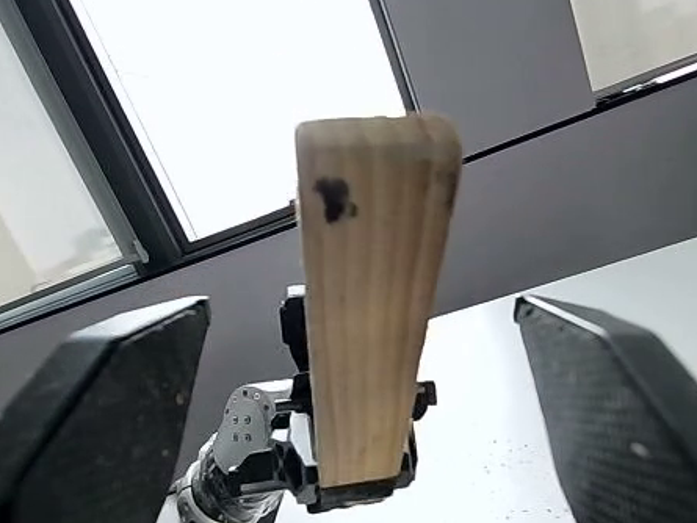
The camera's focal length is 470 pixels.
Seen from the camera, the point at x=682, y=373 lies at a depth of 62 mm.
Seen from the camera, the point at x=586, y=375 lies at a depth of 73 mm.
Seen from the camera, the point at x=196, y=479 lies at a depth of 365 mm.
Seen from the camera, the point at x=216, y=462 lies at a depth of 348 mm.
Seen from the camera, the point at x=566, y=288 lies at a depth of 811 mm.
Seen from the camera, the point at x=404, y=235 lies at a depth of 101 mm.
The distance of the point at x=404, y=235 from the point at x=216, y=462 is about 311 mm.
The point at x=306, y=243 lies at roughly 103 mm from the camera.
